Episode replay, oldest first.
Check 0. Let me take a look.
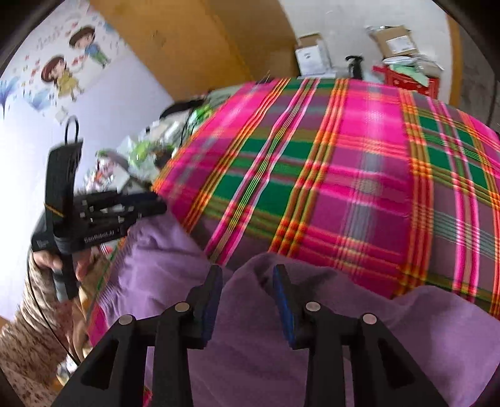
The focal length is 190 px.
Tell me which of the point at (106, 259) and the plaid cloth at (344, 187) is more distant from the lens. the point at (106, 259)
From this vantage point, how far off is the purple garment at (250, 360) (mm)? 126 millimetres
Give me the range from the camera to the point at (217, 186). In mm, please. 251 millimetres
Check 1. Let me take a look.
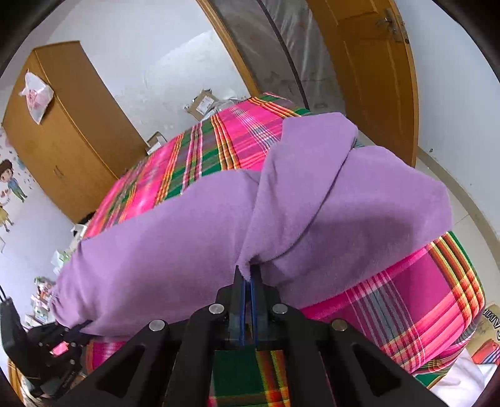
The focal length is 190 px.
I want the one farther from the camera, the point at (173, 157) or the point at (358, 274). the point at (173, 157)
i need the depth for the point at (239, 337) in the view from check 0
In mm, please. 136 millimetres
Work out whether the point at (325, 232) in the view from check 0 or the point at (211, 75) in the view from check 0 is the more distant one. the point at (211, 75) in the view from check 0
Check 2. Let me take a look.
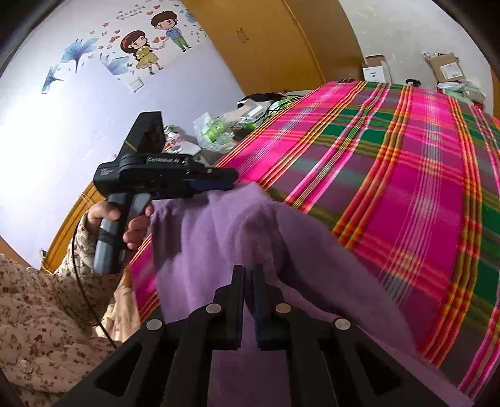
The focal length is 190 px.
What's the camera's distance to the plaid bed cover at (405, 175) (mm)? 160 millimetres
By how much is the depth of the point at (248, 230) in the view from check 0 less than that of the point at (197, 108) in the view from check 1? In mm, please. 942 millimetres
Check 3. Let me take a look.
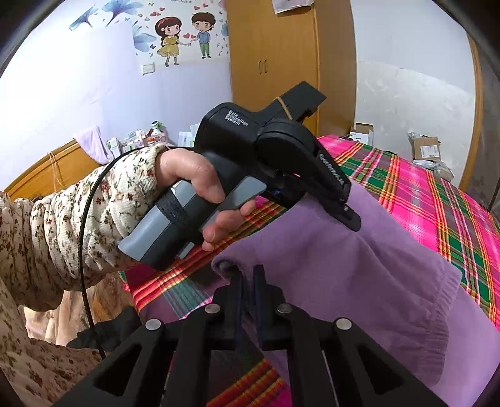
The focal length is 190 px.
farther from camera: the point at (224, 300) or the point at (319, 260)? the point at (319, 260)
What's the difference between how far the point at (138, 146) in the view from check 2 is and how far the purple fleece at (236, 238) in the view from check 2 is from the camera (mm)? 36 millimetres
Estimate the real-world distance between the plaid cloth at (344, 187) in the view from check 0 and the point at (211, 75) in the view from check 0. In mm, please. 974 millimetres
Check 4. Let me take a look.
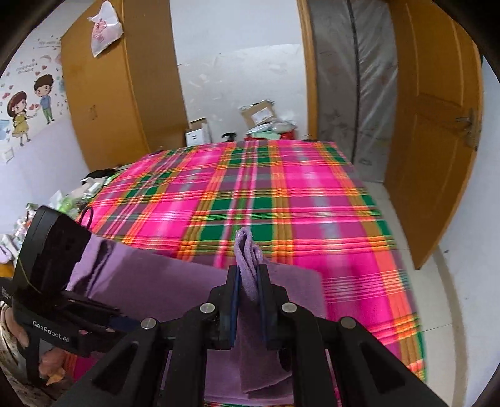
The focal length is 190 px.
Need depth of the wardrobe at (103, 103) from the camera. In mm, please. 796 millimetres
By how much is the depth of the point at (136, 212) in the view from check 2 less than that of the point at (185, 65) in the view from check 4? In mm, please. 858 millimetres
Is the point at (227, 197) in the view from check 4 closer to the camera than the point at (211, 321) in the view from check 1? nope
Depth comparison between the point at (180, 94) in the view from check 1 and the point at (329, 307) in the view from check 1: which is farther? the point at (180, 94) in the view from check 1
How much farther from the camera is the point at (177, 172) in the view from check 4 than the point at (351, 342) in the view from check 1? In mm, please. 439 millimetres
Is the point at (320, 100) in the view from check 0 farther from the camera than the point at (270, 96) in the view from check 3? nope
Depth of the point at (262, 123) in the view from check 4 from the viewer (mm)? 1147 millimetres
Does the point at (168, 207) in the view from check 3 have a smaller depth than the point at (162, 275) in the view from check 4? yep
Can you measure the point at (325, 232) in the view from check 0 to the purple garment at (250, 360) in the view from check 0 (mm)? 127 millimetres
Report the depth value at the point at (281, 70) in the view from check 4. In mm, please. 1015 millimetres
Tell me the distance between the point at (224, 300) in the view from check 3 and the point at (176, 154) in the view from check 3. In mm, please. 104 millimetres
